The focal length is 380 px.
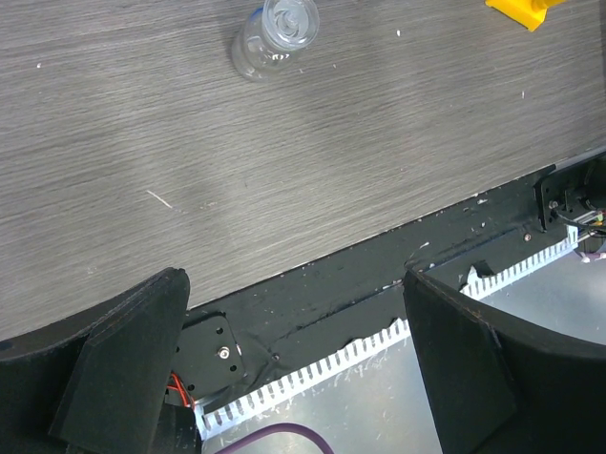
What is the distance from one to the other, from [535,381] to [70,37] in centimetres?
33.9

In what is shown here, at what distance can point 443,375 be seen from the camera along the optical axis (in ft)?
0.357

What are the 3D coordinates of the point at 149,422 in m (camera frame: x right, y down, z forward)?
(-0.046, 0.058, 0.111)

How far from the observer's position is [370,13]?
35.7 cm

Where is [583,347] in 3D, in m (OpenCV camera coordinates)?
(0.054, 0.023, 0.071)

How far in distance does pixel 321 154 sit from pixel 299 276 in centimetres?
11.9

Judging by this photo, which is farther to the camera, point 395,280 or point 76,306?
point 395,280

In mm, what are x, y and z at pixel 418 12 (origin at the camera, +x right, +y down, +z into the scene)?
(117, -217, 376)

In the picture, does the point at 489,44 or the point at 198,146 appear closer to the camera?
the point at 198,146

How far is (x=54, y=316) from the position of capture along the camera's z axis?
0.964 ft

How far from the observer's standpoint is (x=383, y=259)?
0.401 metres

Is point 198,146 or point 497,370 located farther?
point 198,146

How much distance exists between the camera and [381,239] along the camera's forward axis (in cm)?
39.8

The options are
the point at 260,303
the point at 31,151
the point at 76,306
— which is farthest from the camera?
the point at 260,303

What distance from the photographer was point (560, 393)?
0.061 m

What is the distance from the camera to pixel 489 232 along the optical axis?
1.488 feet

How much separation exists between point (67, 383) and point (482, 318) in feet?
0.302

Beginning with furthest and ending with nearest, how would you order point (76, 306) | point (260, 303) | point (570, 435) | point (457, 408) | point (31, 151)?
point (260, 303) → point (76, 306) → point (31, 151) → point (457, 408) → point (570, 435)

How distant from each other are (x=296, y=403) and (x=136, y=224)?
0.239m

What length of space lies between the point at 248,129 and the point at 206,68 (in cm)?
5.9

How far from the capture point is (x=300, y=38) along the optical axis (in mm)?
247

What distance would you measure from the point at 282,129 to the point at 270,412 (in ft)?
0.916

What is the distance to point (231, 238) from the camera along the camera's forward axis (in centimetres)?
33.8
